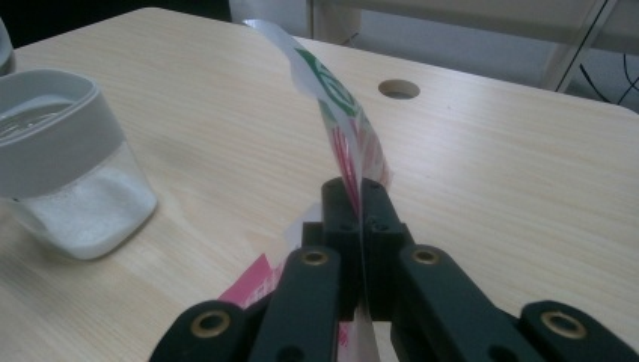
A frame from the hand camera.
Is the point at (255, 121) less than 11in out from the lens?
no
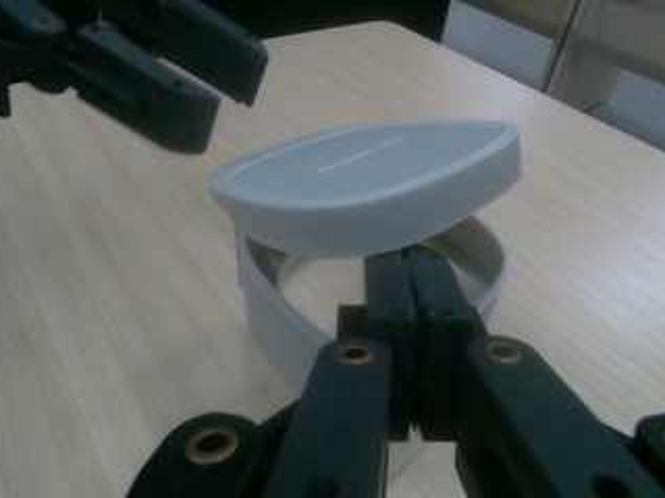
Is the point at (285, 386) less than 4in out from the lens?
no
